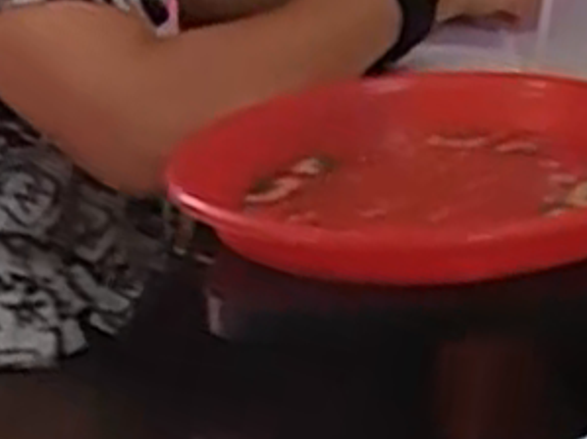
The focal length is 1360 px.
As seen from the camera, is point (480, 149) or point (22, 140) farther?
point (22, 140)

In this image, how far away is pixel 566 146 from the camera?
668 millimetres

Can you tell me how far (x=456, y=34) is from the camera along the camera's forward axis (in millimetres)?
886

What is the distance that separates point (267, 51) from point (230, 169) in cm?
9.1

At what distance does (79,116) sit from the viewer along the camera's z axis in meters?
0.739

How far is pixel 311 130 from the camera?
2.283ft

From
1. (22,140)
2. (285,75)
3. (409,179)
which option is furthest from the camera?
(22,140)

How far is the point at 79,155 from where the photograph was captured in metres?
0.754

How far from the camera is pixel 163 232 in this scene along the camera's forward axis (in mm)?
934

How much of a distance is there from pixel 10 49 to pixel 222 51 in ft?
0.366

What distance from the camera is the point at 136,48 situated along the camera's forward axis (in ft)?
2.384

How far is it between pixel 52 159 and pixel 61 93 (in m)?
0.116

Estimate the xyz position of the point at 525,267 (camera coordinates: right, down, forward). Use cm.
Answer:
(9.3, 1.9, 53.8)

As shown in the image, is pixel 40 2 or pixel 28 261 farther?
pixel 28 261

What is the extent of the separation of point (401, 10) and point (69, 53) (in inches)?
7.73

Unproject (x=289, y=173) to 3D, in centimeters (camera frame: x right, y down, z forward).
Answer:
(-0.2, -2.3, 67.0)

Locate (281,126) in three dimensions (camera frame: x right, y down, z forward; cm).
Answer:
(-0.6, -4.8, 70.1)

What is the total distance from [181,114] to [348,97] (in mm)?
89

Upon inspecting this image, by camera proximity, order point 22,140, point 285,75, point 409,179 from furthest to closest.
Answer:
point 22,140, point 285,75, point 409,179

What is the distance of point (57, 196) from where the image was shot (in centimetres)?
86.5

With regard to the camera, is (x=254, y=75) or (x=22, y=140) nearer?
(x=254, y=75)

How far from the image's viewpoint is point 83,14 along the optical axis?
2.384 ft
